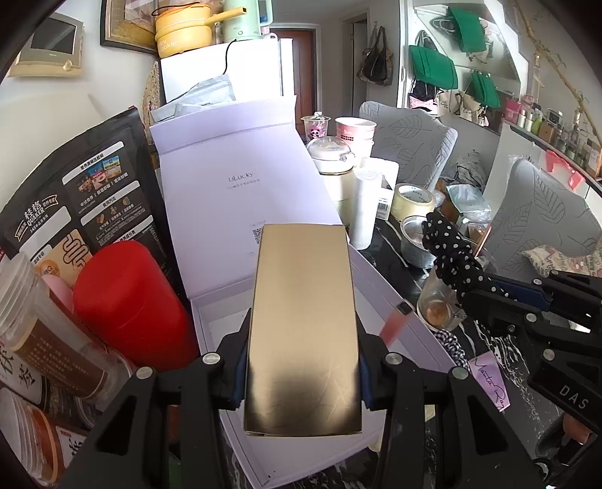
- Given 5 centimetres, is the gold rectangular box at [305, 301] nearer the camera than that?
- No.
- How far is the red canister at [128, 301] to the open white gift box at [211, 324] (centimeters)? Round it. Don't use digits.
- Fifteen centimetres.
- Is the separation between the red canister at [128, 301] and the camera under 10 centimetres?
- No.
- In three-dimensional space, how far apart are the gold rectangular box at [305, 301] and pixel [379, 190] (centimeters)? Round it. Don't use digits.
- Twenty-eight centimetres.
